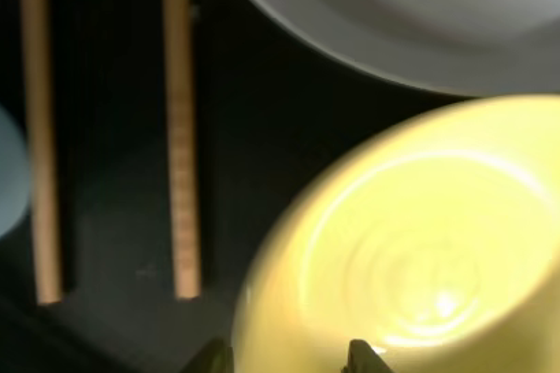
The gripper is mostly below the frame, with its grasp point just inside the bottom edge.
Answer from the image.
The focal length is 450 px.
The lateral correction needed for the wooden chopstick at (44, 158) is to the left.
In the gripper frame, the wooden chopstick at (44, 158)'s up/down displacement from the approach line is 0.019 m up.
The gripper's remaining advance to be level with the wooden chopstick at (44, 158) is 0.075 m.
